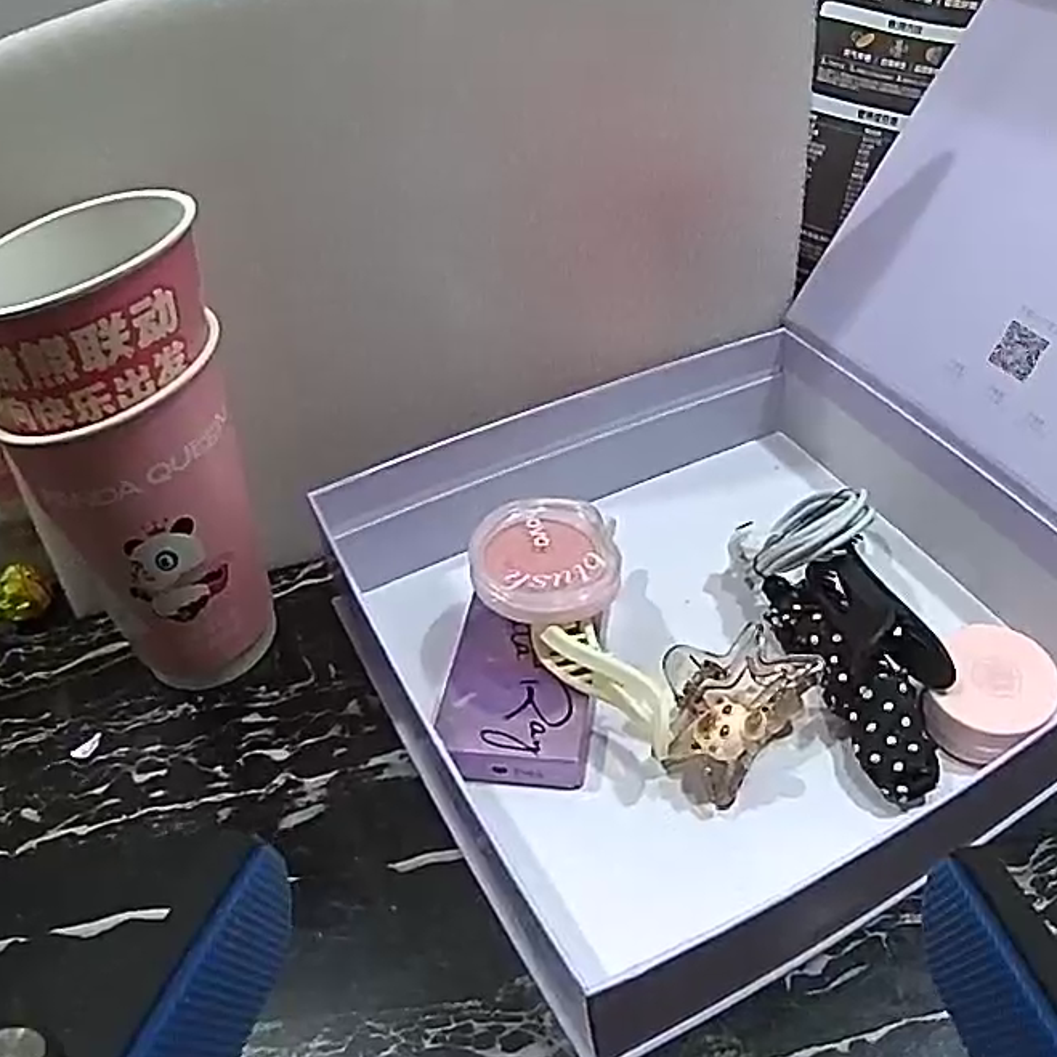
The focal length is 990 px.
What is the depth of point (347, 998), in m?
0.275
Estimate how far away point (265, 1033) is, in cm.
26.5
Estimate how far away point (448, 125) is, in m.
0.316
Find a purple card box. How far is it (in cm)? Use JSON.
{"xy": [522, 706], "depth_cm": 32.9}
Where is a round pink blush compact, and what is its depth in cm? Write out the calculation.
Pixel: (549, 554)
Endpoints: (470, 562), (619, 562)
Span in the image = 619 - 470 = 149 px
Actual span ≈ 5.0 cm
Depth = focal length * actual span / span in the image = 990 * 5.0 / 149 = 33.2 cm
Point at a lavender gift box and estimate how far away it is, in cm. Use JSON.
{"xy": [733, 943], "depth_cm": 23.8}
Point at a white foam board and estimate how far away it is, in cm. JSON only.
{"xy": [364, 113], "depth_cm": 30.4}
